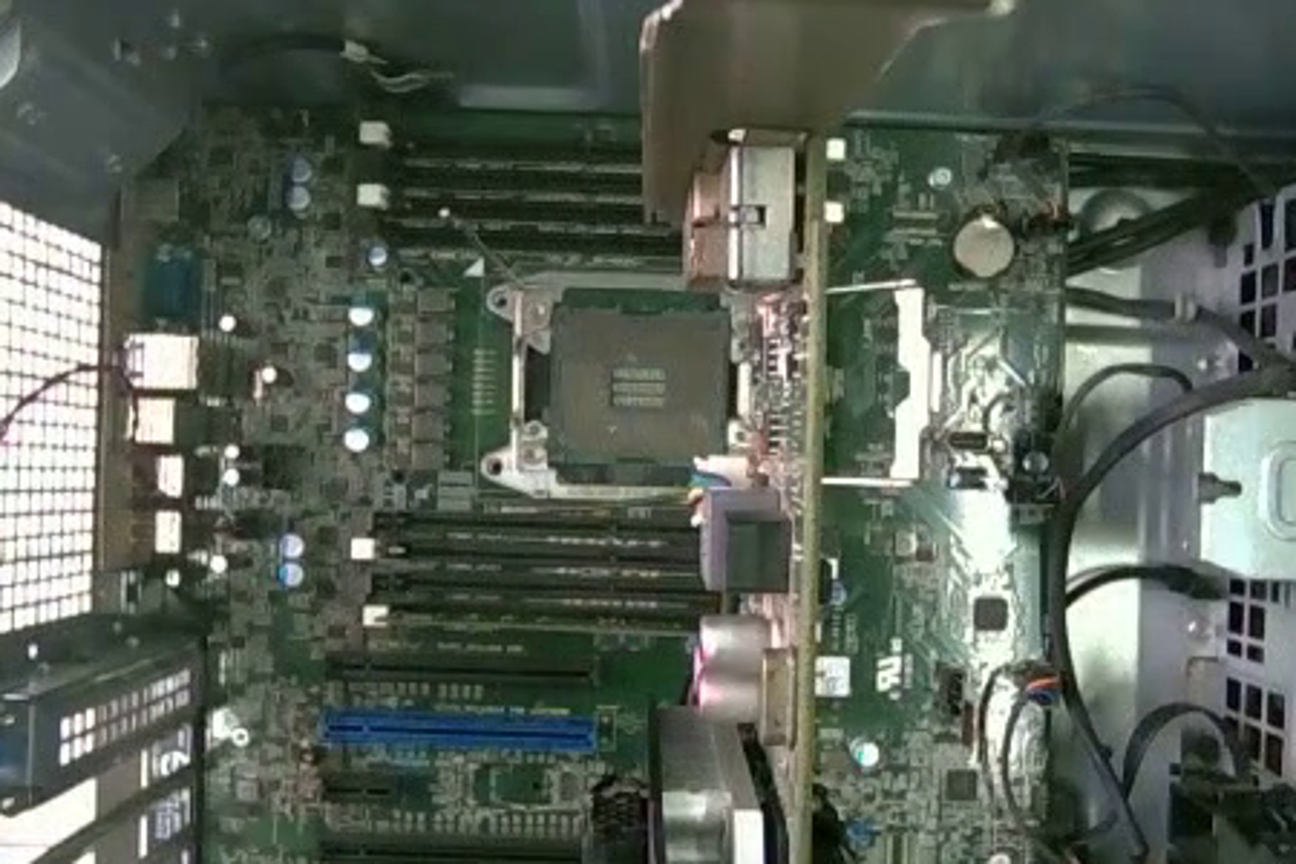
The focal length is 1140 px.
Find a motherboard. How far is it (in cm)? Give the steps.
Position in the image: (468, 416)
Edges: (156, 541), (1035, 541)
Span in pixels = 1035 - 156 = 879 px
Real span: about 28.9 cm
Depth = focal length * real span / span in pixels = 1140 * 28.9 / 879 = 37.5 cm
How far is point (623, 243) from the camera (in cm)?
37.8
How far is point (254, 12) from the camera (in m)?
0.300
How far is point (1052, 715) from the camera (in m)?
0.385
